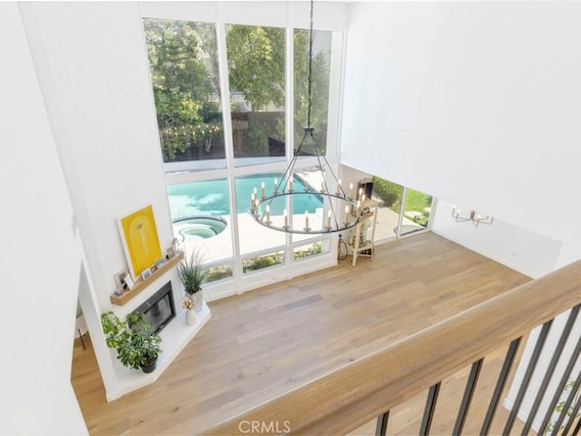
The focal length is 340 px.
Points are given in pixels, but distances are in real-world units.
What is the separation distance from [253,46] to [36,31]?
116 inches

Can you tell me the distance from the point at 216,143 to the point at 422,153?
3.01 meters

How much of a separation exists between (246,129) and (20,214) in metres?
4.10

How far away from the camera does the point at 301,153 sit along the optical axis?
6097mm

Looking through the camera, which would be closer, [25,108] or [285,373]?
[25,108]

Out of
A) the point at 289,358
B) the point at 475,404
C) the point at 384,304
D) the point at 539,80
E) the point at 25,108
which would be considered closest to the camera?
the point at 25,108

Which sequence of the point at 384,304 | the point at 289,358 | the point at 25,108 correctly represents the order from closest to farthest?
1. the point at 25,108
2. the point at 289,358
3. the point at 384,304

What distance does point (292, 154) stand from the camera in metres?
5.95

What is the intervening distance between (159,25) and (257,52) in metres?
1.43

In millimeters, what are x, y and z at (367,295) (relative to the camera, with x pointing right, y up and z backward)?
(1399, -1421, -6211)

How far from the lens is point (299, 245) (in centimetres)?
672

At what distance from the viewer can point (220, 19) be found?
182 inches

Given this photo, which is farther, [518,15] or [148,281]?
[148,281]

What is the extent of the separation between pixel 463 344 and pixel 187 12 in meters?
5.04

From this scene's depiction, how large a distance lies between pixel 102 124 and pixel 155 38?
159 centimetres

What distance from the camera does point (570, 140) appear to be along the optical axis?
3055 millimetres

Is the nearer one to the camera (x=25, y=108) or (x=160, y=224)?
(x=25, y=108)

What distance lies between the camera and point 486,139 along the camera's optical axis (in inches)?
146

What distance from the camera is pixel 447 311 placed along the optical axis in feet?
18.9

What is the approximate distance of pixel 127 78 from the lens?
387 centimetres

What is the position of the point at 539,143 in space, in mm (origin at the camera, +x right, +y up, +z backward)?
(2386, 713, -3270)

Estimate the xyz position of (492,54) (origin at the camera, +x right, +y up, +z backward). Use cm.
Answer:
(208, 168, -352)

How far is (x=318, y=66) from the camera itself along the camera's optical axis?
5.82 meters
